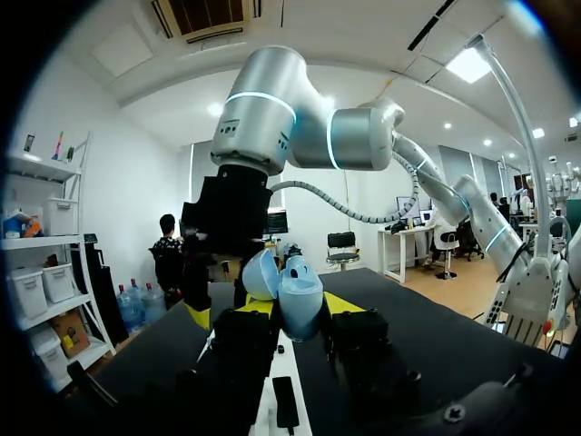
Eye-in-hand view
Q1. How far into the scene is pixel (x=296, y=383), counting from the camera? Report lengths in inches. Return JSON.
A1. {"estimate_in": 7.2}

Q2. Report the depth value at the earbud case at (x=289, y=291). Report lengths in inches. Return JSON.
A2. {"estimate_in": 3.8}

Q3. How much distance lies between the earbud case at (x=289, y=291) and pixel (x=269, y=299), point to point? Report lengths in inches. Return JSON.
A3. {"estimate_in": 0.5}

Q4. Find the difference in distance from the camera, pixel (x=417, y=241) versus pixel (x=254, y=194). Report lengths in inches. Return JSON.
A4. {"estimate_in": 108.3}

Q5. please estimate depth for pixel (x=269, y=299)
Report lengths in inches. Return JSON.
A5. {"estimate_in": 4.0}

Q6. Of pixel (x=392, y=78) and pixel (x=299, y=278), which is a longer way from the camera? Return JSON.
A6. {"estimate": "pixel (x=392, y=78)"}

